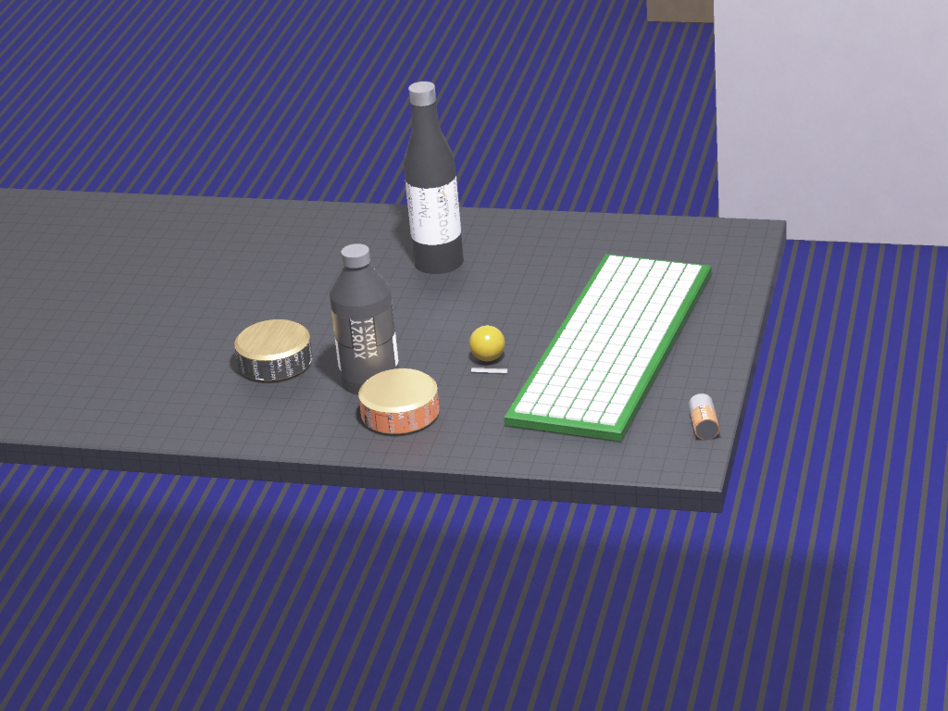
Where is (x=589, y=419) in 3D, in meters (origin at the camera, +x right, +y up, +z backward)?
(0.121, -0.068, -2.462)

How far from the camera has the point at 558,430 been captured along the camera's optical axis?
247.1 centimetres

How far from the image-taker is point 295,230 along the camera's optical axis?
290.3 centimetres

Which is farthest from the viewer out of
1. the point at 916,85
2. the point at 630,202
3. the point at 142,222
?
the point at 630,202

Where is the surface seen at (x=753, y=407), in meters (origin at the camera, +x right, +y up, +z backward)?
(0.499, -0.094, -4.178)

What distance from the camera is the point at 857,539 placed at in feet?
12.55

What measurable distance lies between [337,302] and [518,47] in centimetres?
313.6

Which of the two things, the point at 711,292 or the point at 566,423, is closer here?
the point at 566,423

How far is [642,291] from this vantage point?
267.9 cm

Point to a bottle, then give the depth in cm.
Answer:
[431,188], 272.3 cm

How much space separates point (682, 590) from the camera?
3.75m

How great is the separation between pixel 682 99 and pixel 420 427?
9.486ft

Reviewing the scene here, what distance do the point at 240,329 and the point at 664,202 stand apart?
2267 millimetres

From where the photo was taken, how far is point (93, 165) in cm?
521.1

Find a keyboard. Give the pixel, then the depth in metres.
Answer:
(609, 348), 2.579 metres

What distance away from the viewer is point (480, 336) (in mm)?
2586

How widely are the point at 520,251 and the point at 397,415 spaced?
40.9 centimetres

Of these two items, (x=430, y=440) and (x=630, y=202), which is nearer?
(x=430, y=440)

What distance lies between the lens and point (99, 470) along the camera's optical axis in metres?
4.17
